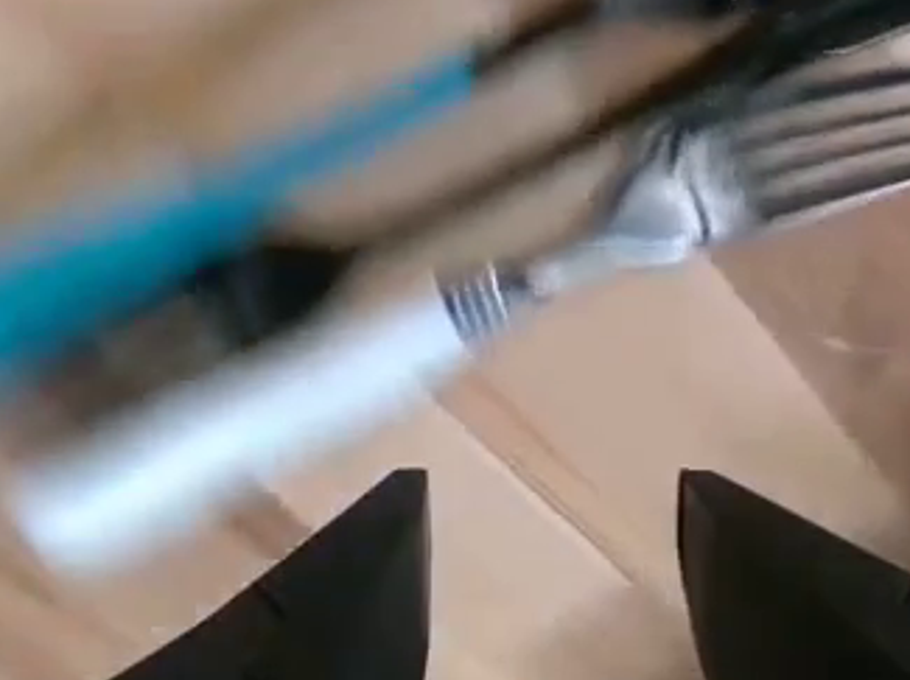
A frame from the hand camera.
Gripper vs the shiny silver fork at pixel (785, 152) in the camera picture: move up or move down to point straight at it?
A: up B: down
A
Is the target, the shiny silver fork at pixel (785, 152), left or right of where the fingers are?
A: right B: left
A
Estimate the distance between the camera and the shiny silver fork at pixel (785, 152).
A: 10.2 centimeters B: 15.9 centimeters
B
